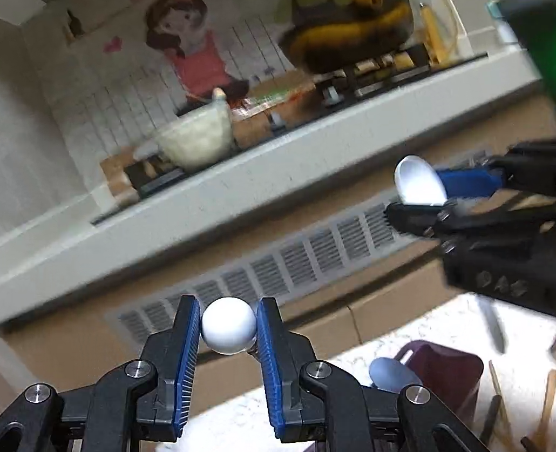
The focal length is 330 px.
Operator: Depth reading at the white ball seen at [227, 325]? Roughly is fine.
Robot: 109 mm
Operator: Depth reading at the point at [294, 17]? Roughly is fine.
Robot: 821 mm
Operator: Depth reading at the point at [151, 139]? Roughly is fine.
Robot: 857 mm
Operator: Depth reading at the point at [320, 256]? Roughly is fine.
Robot: 403 mm
Operator: Depth reading at the point at [496, 220]? Roughly is fine.
Robot: 108 mm
Operator: Depth reading at the point at [400, 336]? Roughly is fine.
Robot: 440 mm
